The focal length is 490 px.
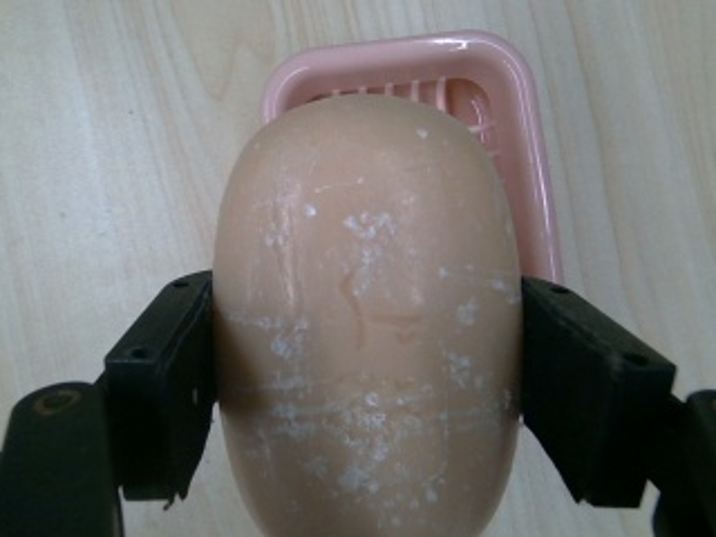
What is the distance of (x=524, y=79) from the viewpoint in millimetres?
154

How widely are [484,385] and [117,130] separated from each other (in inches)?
6.34

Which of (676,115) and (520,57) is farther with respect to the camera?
(676,115)

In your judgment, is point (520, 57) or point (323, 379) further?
point (520, 57)

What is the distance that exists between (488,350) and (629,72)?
0.165m

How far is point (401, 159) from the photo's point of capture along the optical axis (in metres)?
0.076

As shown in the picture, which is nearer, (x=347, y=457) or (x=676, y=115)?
(x=347, y=457)

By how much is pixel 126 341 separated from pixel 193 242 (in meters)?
0.113

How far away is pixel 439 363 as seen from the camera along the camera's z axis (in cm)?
7.5

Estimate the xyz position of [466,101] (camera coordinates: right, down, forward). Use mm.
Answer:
(34, -54, 160)

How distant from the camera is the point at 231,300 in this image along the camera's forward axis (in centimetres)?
7.8

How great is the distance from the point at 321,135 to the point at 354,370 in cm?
3.7

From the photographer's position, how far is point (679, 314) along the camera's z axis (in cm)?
19.3

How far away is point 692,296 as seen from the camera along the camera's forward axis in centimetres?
19.3

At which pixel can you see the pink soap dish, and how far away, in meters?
[513,124], 0.156 meters

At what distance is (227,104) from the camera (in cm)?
17.8

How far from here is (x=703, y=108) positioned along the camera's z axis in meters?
0.195

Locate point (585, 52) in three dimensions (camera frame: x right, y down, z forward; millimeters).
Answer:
(85, -82, 192)
